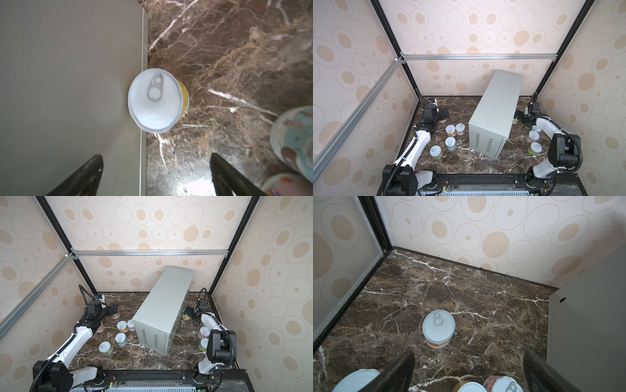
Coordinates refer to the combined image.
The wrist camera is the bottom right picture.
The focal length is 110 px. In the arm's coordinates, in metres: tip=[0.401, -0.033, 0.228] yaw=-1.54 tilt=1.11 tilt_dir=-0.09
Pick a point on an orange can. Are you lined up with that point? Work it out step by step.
Orange can: at (438, 326)
Where the gripper would land if lowered straight down: (445, 372)
Offset right in the image ≈ -0.030 m
Offset up in the image ≈ 0.082 m
Image right, in the arm's axes = (cos(yaw), sin(yaw)) = (cos(-1.54), sin(-1.54)) = (0.031, -1.000)
Image up, in the arm's axes = (-sin(yaw), cos(yaw)) = (1.000, 0.031)
Move = offset right · image right + offset up · image up = -0.030 · (0.031, -1.000) + 0.082 · (1.000, 0.031) = (0.081, 0.033) m
New position = tip + move = (0.401, -0.033) + (0.081, 0.033) = (0.482, 0.000) m
Distance to move = √(0.081² + 0.033²) = 0.087 m
Lined up (within 0.02 m)? 0.087 ≥ 0.02, so no
